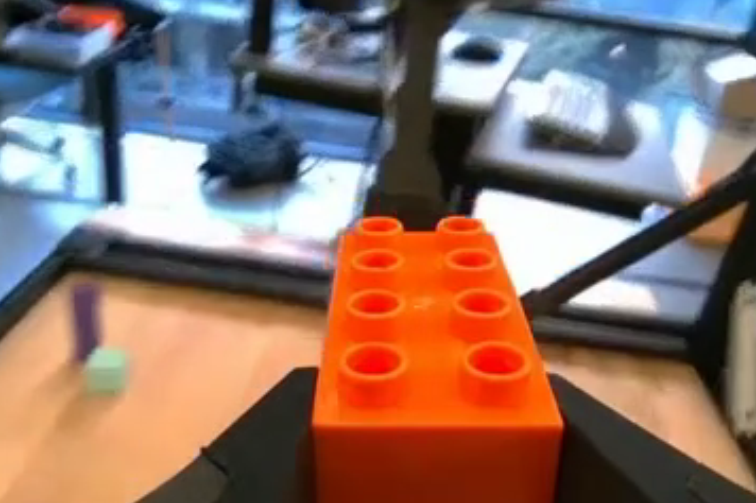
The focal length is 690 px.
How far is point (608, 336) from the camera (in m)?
0.77
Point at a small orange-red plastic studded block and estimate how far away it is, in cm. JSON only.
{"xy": [436, 419], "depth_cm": 8.7}
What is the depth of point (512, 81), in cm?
141.5
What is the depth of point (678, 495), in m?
0.06
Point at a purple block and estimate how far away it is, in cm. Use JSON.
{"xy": [88, 291], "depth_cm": 62.1}
